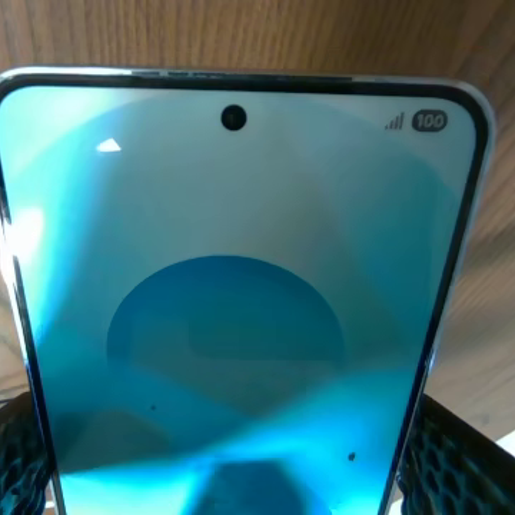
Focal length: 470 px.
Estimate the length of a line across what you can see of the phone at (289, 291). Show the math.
Physical size ≈ 7.1 cm
Endpoints: (10, 291), (448, 291)
Size in pixels = 448 - 10 = 438 px
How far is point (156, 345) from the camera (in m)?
0.080
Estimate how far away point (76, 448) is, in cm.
9.0
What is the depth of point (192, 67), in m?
0.163
